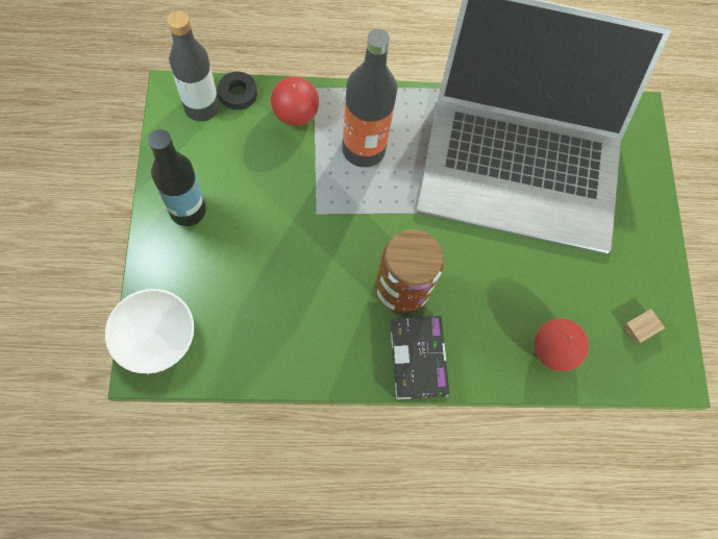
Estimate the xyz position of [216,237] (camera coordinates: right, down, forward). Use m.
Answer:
(-0.231, -0.053, 1.176)

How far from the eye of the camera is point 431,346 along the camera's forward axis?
1110mm

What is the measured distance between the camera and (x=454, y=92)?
125.7 cm

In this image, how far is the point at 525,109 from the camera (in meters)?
1.258

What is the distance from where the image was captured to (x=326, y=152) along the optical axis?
1237 millimetres

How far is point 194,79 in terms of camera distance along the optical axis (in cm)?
112.9

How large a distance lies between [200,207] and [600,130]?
700mm

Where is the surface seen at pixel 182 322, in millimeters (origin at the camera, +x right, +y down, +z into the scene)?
(-269, 81, 1113)

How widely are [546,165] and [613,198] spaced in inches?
4.95

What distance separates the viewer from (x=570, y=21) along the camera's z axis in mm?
1148

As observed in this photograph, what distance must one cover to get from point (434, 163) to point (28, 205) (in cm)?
123.7

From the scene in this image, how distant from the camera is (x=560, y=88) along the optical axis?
122.3 cm

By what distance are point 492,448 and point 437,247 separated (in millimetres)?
933

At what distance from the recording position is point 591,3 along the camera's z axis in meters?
2.279

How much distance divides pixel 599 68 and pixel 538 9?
14.6 cm

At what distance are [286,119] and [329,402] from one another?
47.1 centimetres

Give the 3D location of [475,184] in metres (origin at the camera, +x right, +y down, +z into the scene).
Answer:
(0.197, -0.145, 1.221)

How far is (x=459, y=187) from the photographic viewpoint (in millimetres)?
1217
